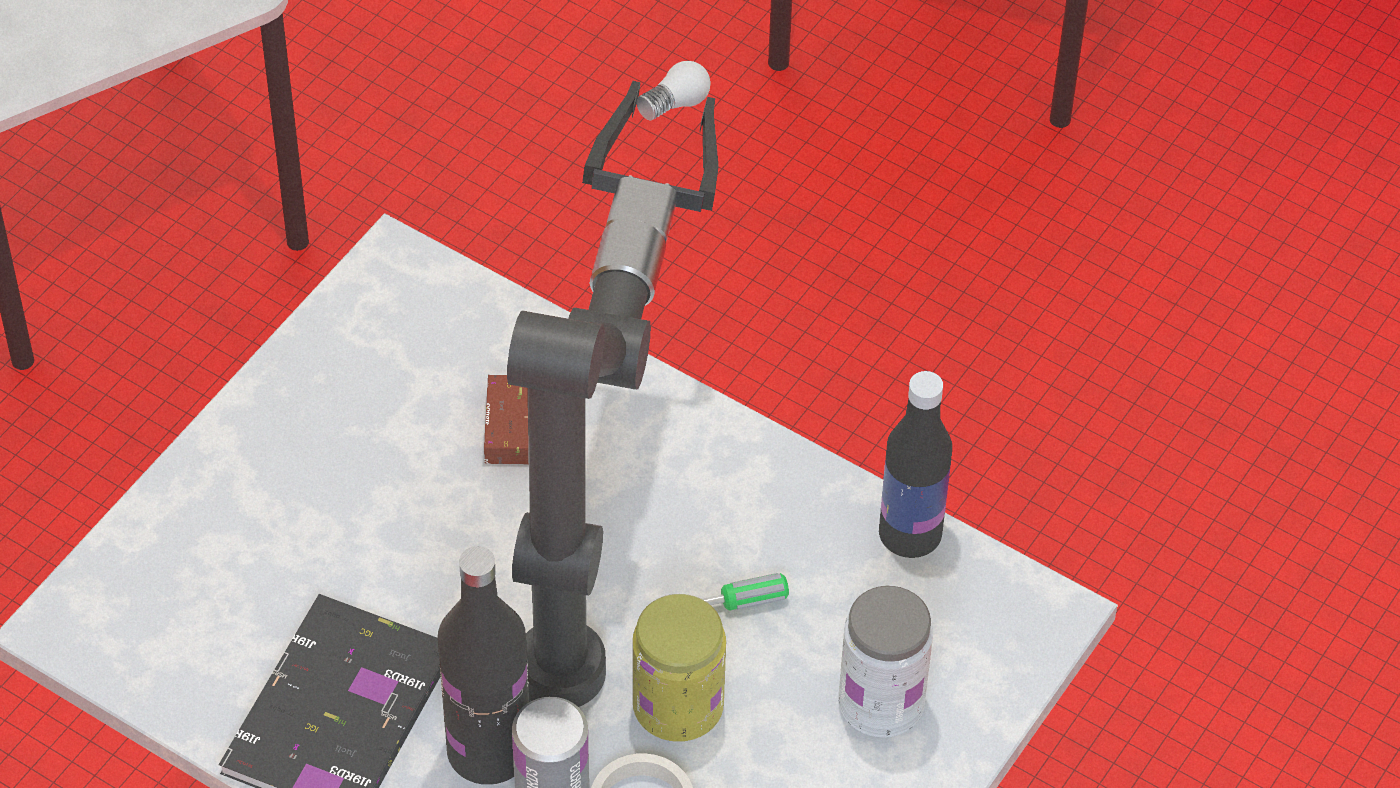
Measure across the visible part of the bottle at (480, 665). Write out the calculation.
Actual span ≈ 7.4 cm
Opposite edges: (440, 668), (526, 662)
Apparent span = √((526 - 440)² + (668 - 662)²) = 86 px
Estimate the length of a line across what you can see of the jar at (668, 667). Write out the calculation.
Actual span ≈ 8.1 cm
Opposite edges: (632, 667), (724, 667)
Apparent span = 724 - 632 = 92 px
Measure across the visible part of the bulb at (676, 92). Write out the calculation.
Actual span ≈ 7.4 cm
Opposite edges: (647, 119), (704, 68)
Apparent span = √((704 - 647)² + (119 - 68)²) = 76 px
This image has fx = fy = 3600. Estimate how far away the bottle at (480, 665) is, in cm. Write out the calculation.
Distance = focal length × actual span / apparent span = 3600 × 7.4 / 86 = 309.8 cm
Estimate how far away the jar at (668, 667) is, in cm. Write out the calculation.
Distance = focal length × actual span / apparent span = 3600 × 8.1 / 92 = 317.0 cm
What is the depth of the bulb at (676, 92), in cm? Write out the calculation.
Distance = focal length × actual span / apparent span = 3600 × 7.4 / 76 = 350.5 cm
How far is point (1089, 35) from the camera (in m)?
4.814
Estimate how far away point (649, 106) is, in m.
3.320
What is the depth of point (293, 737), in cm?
323.0
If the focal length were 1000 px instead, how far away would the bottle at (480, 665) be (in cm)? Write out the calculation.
Distance = focal length × actual span / apparent span = 1000 × 7.4 / 86 = 86.0 cm
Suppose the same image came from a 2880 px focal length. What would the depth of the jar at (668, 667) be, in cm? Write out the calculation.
Distance = focal length × actual span / apparent span = 2880 × 8.1 / 92 = 253.6 cm
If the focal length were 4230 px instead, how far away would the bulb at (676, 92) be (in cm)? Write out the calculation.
Distance = focal length × actual span / apparent span = 4230 × 7.4 / 76 = 411.9 cm
